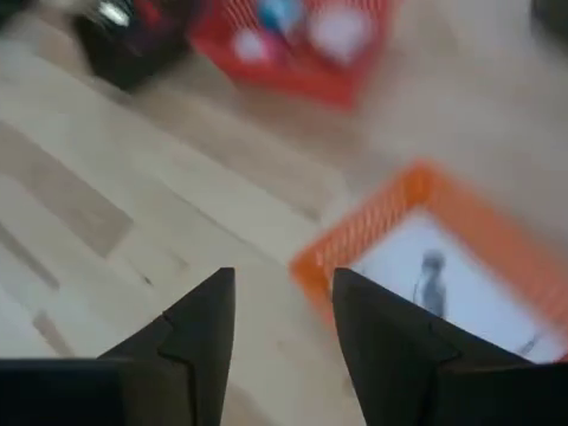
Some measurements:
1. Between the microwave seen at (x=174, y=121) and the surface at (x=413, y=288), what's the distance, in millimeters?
I can't find the microwave in this picture.
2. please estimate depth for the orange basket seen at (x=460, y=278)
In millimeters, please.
271 mm
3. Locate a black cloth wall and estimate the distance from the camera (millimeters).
There isn't a black cloth wall in this view.
